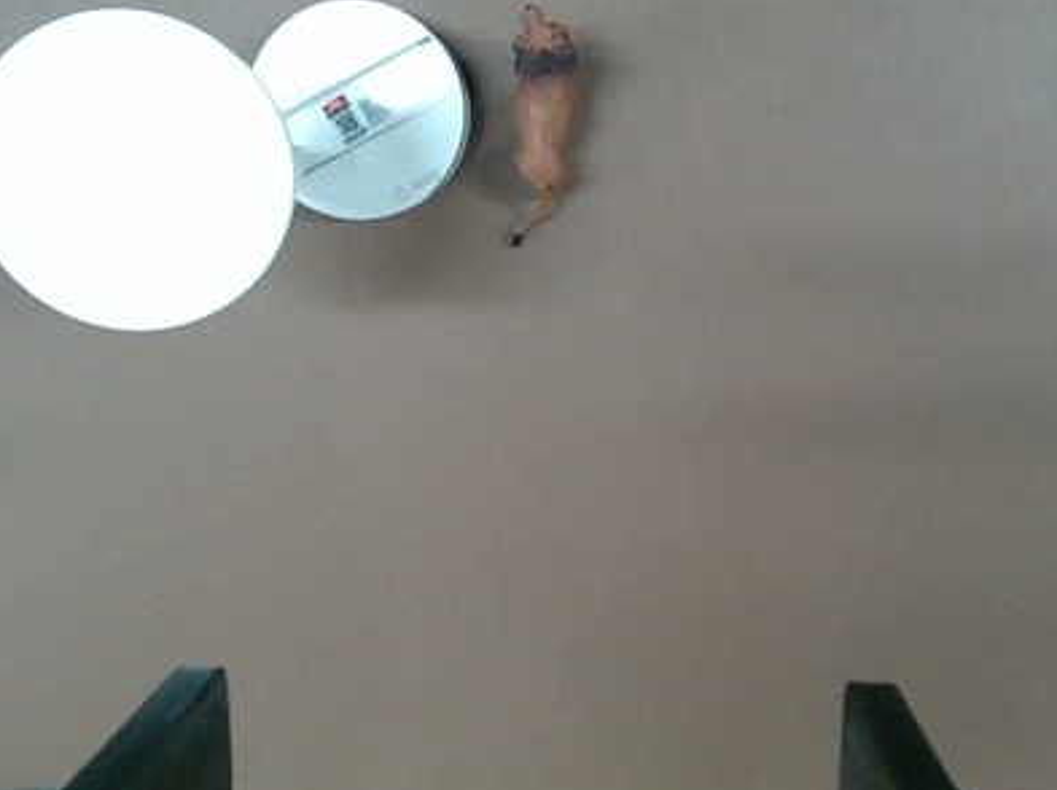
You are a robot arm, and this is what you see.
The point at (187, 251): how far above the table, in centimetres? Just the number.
22.0
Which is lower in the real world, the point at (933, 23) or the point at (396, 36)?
point at (933, 23)
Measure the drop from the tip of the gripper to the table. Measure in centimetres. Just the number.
46.5
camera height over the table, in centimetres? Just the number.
61.4
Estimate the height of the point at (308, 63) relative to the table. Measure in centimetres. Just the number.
3.3
